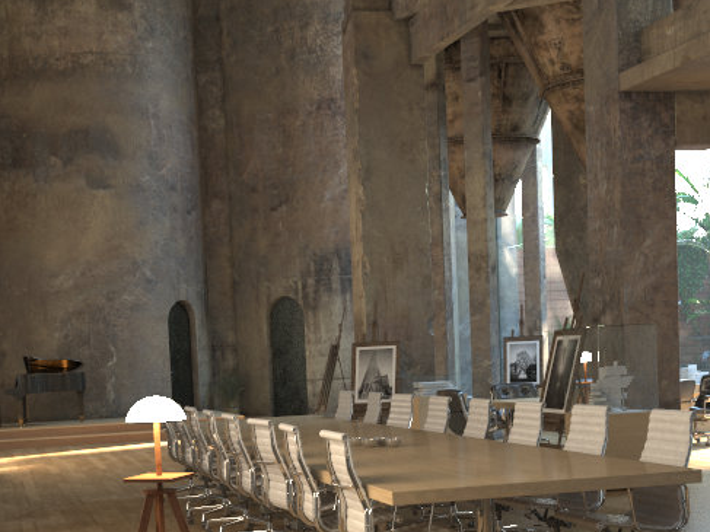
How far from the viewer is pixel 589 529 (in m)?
9.61

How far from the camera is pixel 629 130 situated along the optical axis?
13.3 meters

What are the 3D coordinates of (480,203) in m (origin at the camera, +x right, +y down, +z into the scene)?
(1.83, -0.89, 19.42)

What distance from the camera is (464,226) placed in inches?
1153

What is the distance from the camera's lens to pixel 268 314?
26968mm

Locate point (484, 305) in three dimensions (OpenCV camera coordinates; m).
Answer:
(1.92, 0.60, 19.32)

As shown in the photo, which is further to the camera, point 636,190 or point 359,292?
point 359,292

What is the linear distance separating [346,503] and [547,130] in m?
50.9

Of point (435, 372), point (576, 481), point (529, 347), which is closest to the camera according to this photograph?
point (576, 481)

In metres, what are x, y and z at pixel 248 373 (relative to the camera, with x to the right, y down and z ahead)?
(-2.26, 2.28, 27.22)

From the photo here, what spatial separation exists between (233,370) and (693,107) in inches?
619

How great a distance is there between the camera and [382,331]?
1975 centimetres

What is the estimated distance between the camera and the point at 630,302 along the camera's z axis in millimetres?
13210

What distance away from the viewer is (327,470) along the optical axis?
7192 mm

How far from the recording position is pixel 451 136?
22419 mm

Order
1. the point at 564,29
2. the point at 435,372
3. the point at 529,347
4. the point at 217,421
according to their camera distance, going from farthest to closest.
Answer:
the point at 529,347 → the point at 435,372 → the point at 564,29 → the point at 217,421

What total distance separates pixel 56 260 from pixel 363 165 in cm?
789

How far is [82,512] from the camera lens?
1201 cm

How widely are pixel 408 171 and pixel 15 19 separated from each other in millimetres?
9595

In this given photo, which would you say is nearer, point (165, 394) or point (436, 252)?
point (436, 252)

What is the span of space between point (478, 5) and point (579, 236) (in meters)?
4.71

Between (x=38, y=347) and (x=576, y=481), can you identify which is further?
(x=38, y=347)

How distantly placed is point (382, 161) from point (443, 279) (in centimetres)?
236
